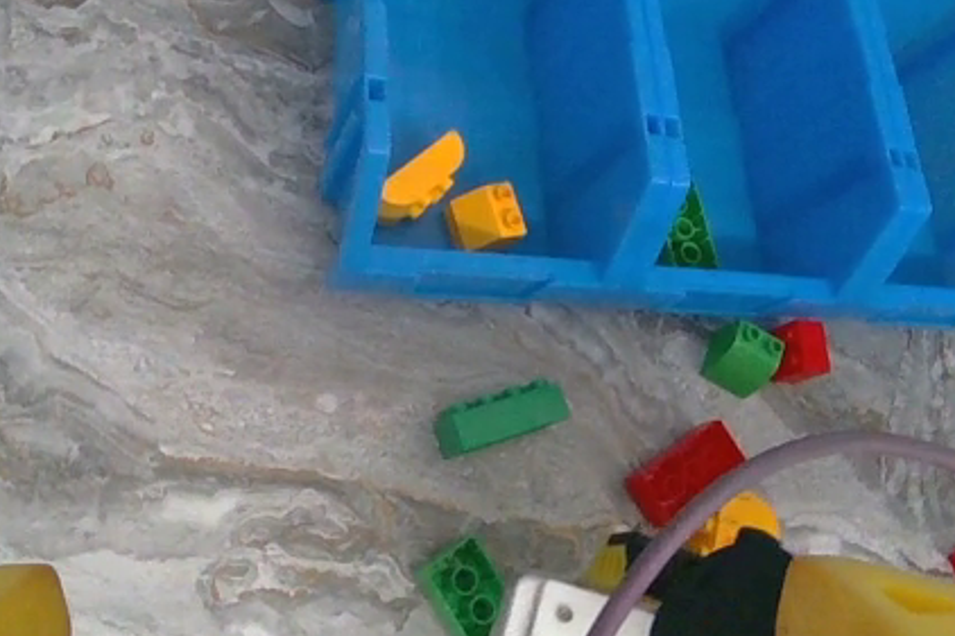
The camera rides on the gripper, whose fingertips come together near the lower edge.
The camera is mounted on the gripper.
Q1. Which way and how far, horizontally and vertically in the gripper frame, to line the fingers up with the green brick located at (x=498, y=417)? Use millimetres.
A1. 42 to the right; 187 down

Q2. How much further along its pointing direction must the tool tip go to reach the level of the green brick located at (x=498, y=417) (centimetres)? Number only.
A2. 30.9

